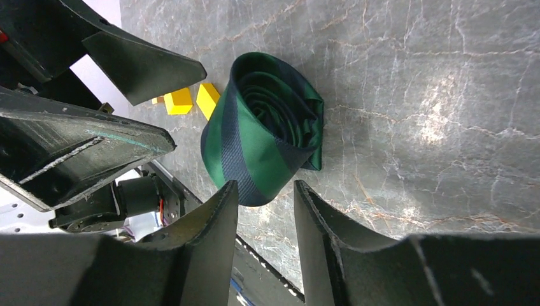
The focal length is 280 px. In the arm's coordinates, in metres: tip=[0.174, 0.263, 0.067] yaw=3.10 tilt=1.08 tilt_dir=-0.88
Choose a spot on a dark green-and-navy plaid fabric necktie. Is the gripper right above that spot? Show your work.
Dark green-and-navy plaid fabric necktie: pixel (261, 138)
Where the gripper would land: (334, 169)
Gap right in the image ≈ -0.006 m
Gap up in the image ≈ 0.025 m
Image right, in the arm's axes = (cos(yaw), sin(yaw)) = (cos(3.10), sin(3.10)) = (-0.999, 0.042)
Image up, in the arm's axes = (-sin(yaw), cos(yaw)) = (-0.042, -0.999)
Move = gap right × image right + gap up × image up = -0.006 × (-0.999, 0.042) + 0.025 × (-0.042, -0.999) = (0.005, -0.025) m
New position = tip + move = (0.174, 0.263) + (0.005, -0.025) = (0.179, 0.238) m
Length of the move = √(0.005² + (-0.025)²) = 0.025 m
Lined up (within 0.02 m)? 0.025 ≥ 0.02, so no
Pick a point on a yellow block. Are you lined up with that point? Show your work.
Yellow block: pixel (209, 95)
Where the gripper would land: (334, 169)
Gap right in the image ≈ -0.151 m
Gap up in the image ≈ 0.053 m
Image right, in the arm's axes = (cos(yaw), sin(yaw)) = (cos(3.10), sin(3.10)) = (-0.999, 0.042)
Image up, in the arm's axes = (-sin(yaw), cos(yaw)) = (-0.042, -0.999)
Move = gap right × image right + gap up × image up = -0.151 × (-0.999, 0.042) + 0.053 × (-0.042, -0.999) = (0.149, -0.059) m
New position = tip + move = (0.174, 0.263) + (0.149, -0.059) = (0.323, 0.204) m
Length of the move = √(0.149² + (-0.059)²) = 0.160 m
Lined up (within 0.02 m)? 0.160 ≥ 0.02, so no
